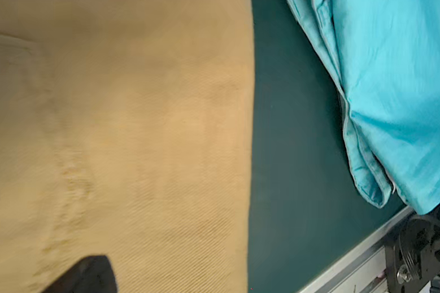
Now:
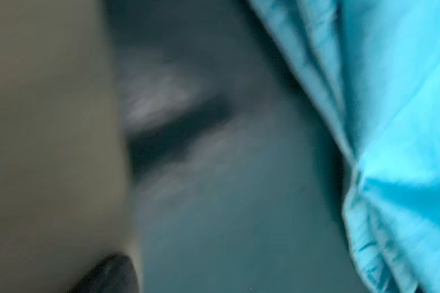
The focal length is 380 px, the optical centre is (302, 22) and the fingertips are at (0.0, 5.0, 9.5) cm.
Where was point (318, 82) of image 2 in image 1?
[326, 54]
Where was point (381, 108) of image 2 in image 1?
[354, 66]
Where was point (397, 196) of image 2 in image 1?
[370, 121]
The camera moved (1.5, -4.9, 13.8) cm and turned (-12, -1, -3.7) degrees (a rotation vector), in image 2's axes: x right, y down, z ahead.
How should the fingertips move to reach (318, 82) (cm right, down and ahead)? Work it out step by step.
Same point in image 1: (326, 54)
Lens distortion: small
With the camera's turn undone = (326, 54) rotated by (12, 1, 3.7) degrees = (333, -24)
Disparity in y = -24 - 82 = -106 px
Pixels from centre = -24 - 22 = -46 px
Depth = (focal length * move down - pixels from centre * move ahead) / disparity = (380 * (-4.9) - (-46) * 13.8) / (-106) = (-1862 - (-634.8)) / (-106) = -1227.2 / (-106) = 11.6 cm
Right of the camera = (x - centre x) * depth / focal length = (318 - 302) * 11.6 / 380 = 0.5 cm
Down from the camera = (y - centre y) * depth / focal length = (82 - 22) * 11.6 / 380 = 1.8 cm
From the fingertips = (right, down, depth) - fingertips = (0.5, 1.8, 11.6) - (0.0, 5.0, 9.5) = (0.5, -3.2, 2.1) cm
Would the fingertips close on that exact spot? no
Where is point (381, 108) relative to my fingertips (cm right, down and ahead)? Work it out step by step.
Same point in image 1: (354, 66)
Lens distortion: small
With the camera's turn undone = (354, 66) rotated by (12, 1, 3.7) degrees = (360, -10)
Disparity in y = -10 - 108 = -118 px
Pixels from centre = -10 - 22 = -32 px
Depth = (focal length * move down - pixels from centre * move ahead) / disparity = (380 * (-4.9) - (-32) * 13.8) / (-118) = (-1862 - (-441.6)) / (-118) = -1420.4 / (-118) = 12.0 cm
Right of the camera: about 2.5 cm
Down from the camera: about 2.5 cm
From the fingertips = (right, down, depth) - fingertips = (2.5, 2.5, 12.0) - (0.0, 5.0, 9.5) = (2.5, -2.5, 2.5) cm
Would the fingertips close on that exact spot? no
